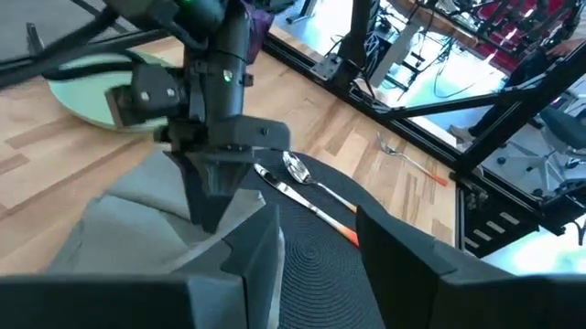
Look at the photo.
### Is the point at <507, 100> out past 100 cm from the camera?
No

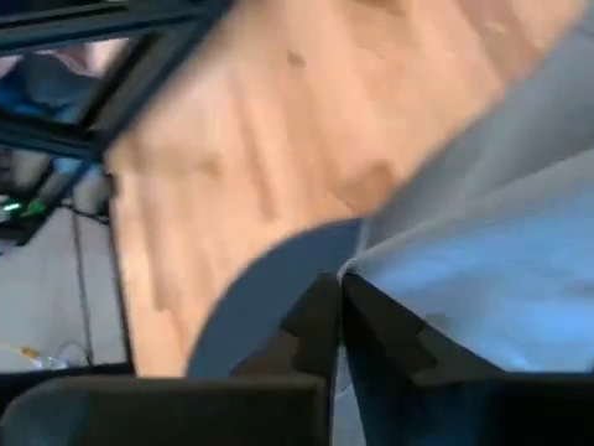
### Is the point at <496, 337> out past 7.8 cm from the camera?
Yes

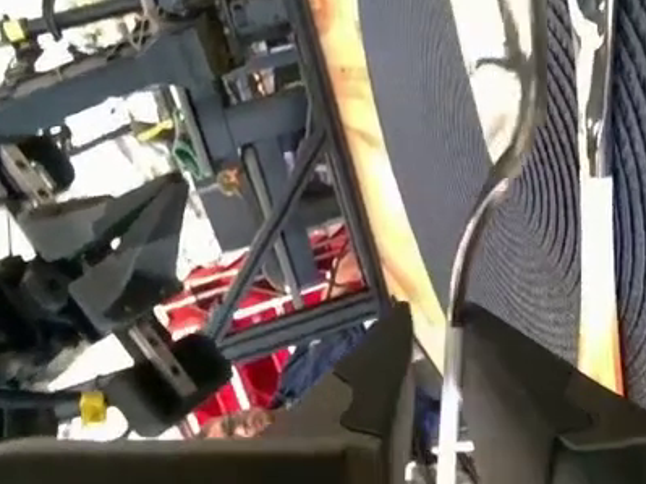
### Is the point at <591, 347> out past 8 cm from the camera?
Yes

